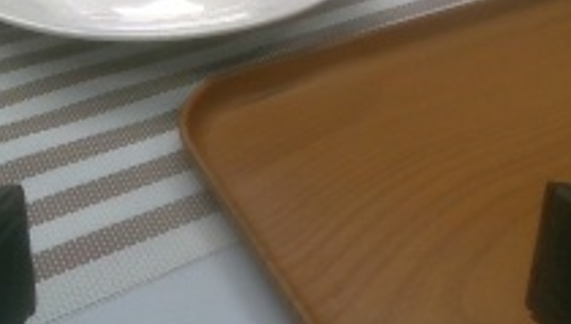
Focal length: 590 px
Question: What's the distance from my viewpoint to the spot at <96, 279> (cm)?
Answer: 17.7 cm, roughly.

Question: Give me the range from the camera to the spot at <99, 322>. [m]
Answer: 0.167 m or so.

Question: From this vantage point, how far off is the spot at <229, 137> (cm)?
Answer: Somewhere near 22.2 cm.

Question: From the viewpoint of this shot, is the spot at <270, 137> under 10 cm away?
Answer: no

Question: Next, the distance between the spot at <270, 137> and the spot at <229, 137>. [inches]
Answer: About 0.6 in, straight-line.

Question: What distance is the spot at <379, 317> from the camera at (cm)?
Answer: Around 17.7 cm.

